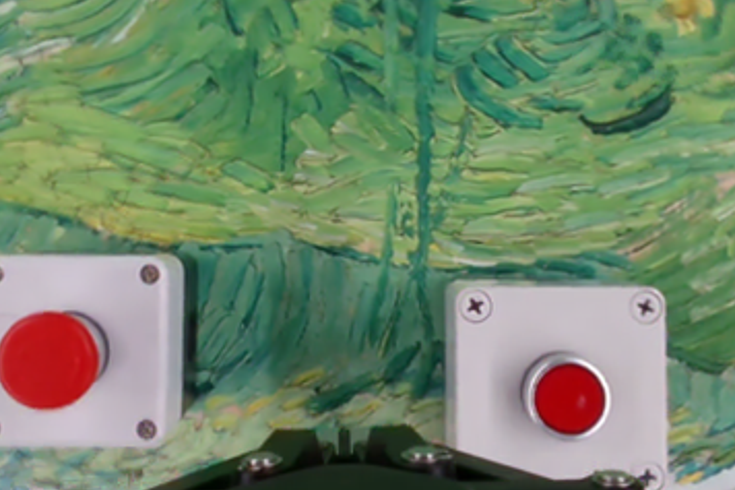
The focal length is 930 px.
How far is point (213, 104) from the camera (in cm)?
42.0
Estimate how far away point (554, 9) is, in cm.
41.7
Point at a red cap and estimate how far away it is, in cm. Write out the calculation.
Location: (48, 354)
Edges: (49, 313), (49, 408)
Span in pixels = 408 − 313 = 95 px
Real span ≈ 3.3 cm
Depth = focal length × real span / span in pixels = 930 × 3.3 / 95 = 32.3 cm
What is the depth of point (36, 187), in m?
0.419
